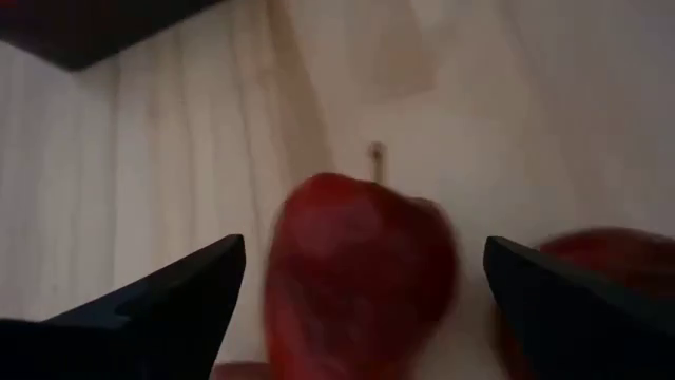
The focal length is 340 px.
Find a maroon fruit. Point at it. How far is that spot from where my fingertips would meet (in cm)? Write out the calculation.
Where the fingertips would meet: pixel (371, 252), depth ≈ 11.0 cm
Maroon fruit: pixel (359, 276), depth ≈ 10.7 cm
Forward = object depth - fingertip depth = 10.7 - 11.0 = -0.3 cm
Right of the fingertips ≈ -0.4 cm
Down from the fingertips ≈ 0.7 cm
Total distance = √(forward² + right² + down²) = √((-0.3)² + (-0.4)² + 0.7²) = 0.9 cm
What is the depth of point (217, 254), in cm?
8.8
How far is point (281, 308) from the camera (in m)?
0.113
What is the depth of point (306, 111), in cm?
20.4
